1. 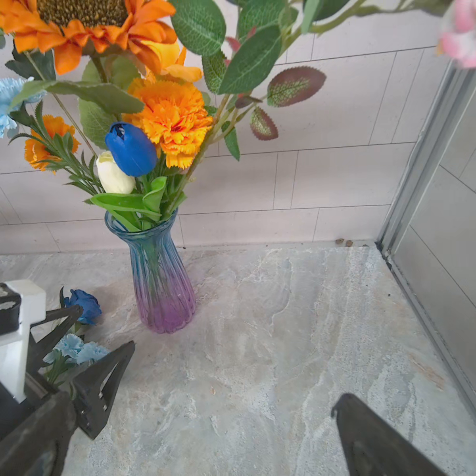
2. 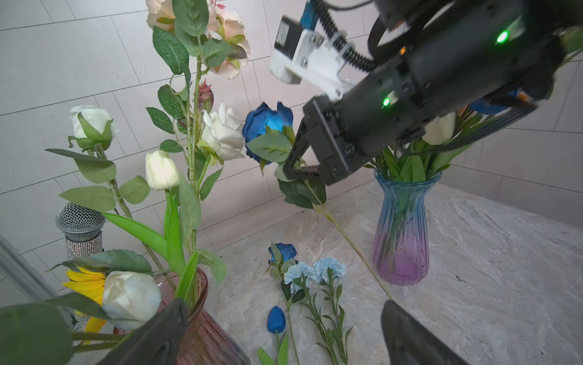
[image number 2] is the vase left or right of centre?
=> Right
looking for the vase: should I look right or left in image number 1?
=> Left
